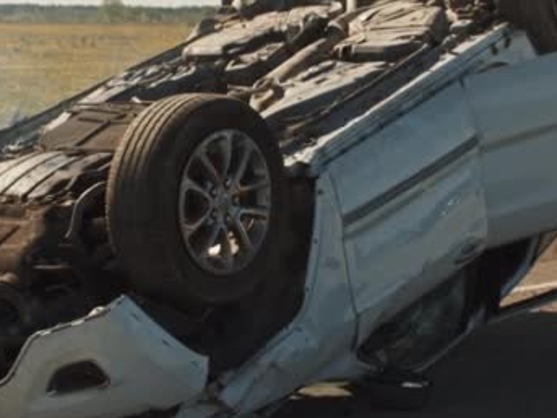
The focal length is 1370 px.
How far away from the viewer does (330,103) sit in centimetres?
590

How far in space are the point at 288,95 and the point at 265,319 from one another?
1.26 meters

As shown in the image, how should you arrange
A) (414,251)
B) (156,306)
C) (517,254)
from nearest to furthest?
(156,306), (414,251), (517,254)

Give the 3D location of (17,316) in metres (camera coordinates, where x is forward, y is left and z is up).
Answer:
(4.86, 0.93, -0.38)

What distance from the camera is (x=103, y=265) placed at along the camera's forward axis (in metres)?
4.94

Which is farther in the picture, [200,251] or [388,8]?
[388,8]

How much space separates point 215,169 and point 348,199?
71 cm

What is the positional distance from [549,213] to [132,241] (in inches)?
104

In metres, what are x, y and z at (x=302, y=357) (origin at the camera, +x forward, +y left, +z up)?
(5.26, -0.09, -0.57)

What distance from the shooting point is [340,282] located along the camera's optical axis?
17.6ft

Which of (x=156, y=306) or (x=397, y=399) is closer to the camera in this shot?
(x=156, y=306)

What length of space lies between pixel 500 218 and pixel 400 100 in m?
0.82

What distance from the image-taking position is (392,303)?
566 cm

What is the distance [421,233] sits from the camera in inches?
226

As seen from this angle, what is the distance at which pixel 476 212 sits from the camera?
6.08 m

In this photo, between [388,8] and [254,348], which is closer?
[254,348]

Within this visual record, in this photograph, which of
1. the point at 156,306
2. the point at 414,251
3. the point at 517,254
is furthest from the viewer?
the point at 517,254

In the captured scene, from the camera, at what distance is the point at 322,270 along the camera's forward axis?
209 inches

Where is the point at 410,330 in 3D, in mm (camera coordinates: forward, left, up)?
(6250, -596, -552)

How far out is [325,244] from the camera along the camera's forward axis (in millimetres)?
5305

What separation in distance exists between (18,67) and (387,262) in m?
36.4

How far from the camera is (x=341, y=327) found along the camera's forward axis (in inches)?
213

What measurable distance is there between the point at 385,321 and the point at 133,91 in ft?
6.07
